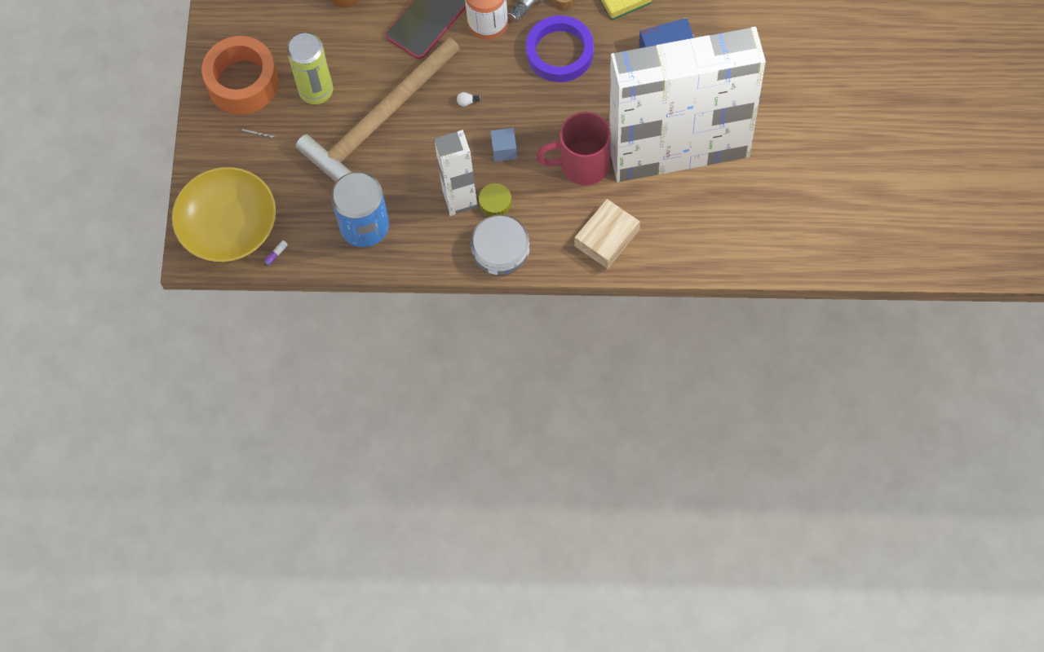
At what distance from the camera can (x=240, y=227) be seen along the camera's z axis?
9.606ft

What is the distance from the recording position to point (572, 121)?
289.0 centimetres

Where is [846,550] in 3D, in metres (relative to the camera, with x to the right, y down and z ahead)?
(0.568, 0.394, 3.456)

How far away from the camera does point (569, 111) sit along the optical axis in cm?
298.6

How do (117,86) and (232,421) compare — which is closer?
(232,421)

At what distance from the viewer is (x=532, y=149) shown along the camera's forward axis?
2964 mm

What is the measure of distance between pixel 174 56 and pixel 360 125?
1037mm

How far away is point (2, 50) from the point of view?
3.891 metres

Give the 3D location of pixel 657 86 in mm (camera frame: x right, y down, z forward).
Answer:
(185, -326, 2686)

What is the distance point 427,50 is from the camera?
3026 mm

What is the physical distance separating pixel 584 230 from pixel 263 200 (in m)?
0.481

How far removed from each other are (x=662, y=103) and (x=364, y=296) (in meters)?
1.085

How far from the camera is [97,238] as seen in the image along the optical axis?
12.239ft

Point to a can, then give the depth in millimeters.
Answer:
[360, 209], 2815 millimeters

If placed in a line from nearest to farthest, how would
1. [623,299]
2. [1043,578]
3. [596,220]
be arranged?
[596,220] → [1043,578] → [623,299]

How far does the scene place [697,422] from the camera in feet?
11.657

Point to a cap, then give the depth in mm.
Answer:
(495,200), 2916 mm

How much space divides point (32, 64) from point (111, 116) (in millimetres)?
204

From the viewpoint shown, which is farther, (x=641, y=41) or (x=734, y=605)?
(x=734, y=605)
